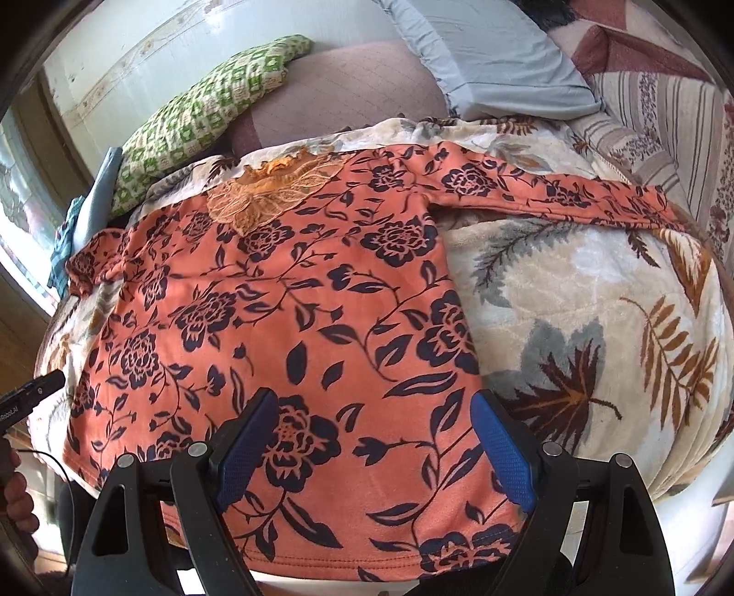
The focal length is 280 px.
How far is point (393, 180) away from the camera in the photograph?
0.36 m

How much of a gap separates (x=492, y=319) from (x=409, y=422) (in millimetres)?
111

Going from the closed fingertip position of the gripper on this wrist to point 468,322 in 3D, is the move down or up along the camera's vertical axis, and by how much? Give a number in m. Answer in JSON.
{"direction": "up", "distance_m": 0.030}

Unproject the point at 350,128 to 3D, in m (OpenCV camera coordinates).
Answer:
(-0.049, -0.413, 0.529)

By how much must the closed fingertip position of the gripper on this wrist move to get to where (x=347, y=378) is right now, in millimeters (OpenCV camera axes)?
(-20, 10, 75)

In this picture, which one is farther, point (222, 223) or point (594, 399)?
point (222, 223)

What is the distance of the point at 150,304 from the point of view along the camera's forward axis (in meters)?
0.30

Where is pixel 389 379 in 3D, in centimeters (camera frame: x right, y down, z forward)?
(1.2, 4.7, 19.8)

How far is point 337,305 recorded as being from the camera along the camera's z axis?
9.41 inches

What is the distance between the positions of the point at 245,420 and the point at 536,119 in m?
0.70

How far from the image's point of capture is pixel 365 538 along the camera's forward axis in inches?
5.73

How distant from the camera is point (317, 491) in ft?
0.54

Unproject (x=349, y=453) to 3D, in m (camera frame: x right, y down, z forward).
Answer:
(-0.016, 0.094, 0.175)

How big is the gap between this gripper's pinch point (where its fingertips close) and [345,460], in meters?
0.08

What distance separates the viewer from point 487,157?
344mm

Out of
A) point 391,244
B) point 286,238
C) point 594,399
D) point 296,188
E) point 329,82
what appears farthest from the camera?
point 329,82

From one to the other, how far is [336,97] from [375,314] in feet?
1.82

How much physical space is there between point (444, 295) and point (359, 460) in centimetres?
14.2

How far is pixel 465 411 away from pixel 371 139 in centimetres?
50.0

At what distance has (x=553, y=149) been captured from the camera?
0.39 meters

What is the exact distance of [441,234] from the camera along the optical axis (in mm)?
280

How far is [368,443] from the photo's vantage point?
17.7 cm

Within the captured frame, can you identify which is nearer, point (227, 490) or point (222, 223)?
point (227, 490)

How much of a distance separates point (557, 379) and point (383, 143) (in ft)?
1.54

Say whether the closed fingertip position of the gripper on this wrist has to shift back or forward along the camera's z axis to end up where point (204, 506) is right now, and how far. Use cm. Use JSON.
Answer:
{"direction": "back", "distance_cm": 8.0}

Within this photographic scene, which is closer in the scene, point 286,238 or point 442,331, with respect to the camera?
point 442,331

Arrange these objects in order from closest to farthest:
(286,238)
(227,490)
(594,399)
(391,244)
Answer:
(227,490), (594,399), (391,244), (286,238)
